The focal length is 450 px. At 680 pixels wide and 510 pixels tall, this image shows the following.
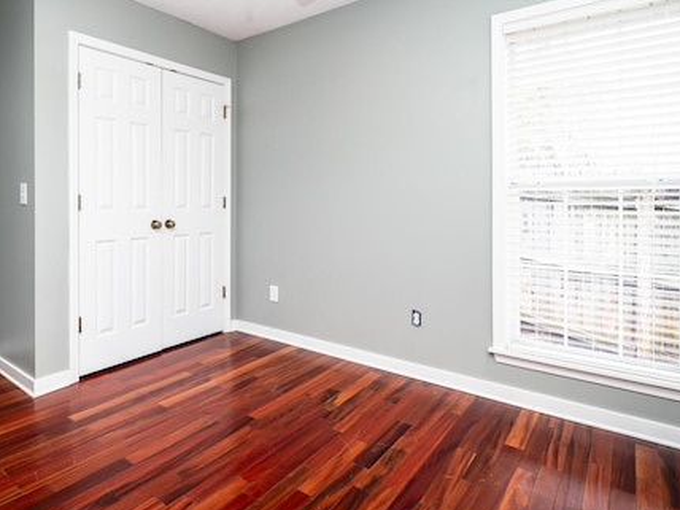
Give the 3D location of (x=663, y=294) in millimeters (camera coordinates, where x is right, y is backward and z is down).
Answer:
(1538, -2439, 194)

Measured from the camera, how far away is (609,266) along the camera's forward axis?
255cm

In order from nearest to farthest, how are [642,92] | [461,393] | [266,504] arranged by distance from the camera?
[266,504] < [642,92] < [461,393]

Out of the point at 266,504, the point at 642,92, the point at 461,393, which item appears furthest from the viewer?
the point at 461,393

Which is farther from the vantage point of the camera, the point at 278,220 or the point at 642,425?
the point at 278,220

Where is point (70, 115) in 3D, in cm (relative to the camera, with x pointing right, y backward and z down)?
(-167, -263, -87)

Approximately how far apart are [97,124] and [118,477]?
2.16 m

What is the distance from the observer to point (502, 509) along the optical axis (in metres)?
1.81

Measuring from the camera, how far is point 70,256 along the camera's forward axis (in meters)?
2.67

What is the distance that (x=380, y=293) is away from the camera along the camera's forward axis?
3.22 m

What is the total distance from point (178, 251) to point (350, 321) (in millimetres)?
1441

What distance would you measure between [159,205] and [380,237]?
164 centimetres

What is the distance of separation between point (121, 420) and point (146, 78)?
2294mm

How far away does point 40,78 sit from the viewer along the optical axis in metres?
2.48

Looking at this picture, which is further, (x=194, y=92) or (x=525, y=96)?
(x=194, y=92)

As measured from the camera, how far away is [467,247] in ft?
9.40

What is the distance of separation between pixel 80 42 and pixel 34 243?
129 centimetres

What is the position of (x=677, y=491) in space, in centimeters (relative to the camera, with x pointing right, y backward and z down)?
(134, -203, 95)

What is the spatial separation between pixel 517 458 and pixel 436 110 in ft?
6.49

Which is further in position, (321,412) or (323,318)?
(323,318)

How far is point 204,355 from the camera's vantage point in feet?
10.8

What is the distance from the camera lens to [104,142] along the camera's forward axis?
2842 mm

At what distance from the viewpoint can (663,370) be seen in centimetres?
245
